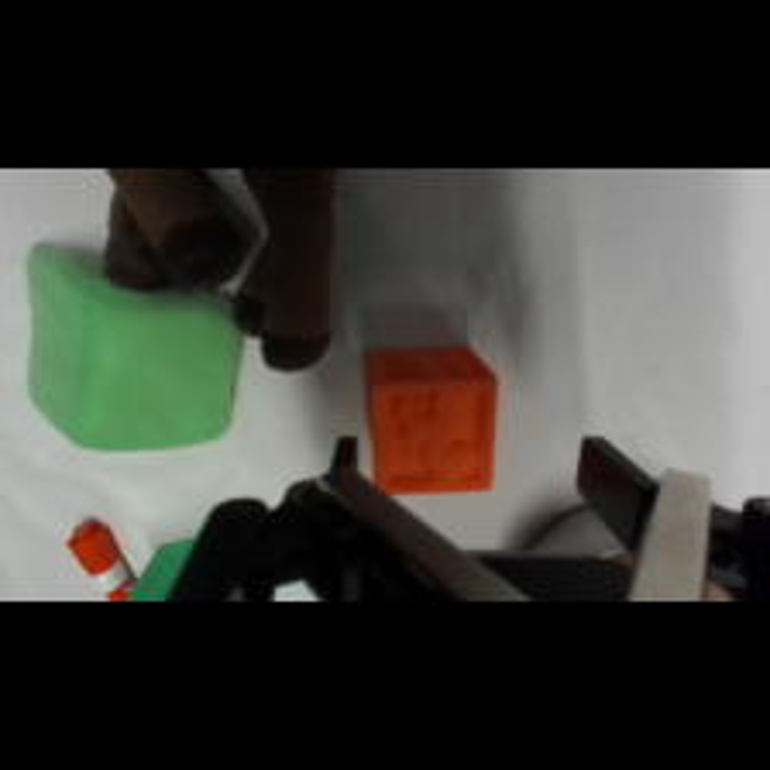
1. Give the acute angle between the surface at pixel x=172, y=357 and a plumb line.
51 degrees
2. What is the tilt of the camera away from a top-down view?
18 degrees
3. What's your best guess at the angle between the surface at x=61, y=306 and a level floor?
35 degrees
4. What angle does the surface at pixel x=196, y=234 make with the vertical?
64 degrees
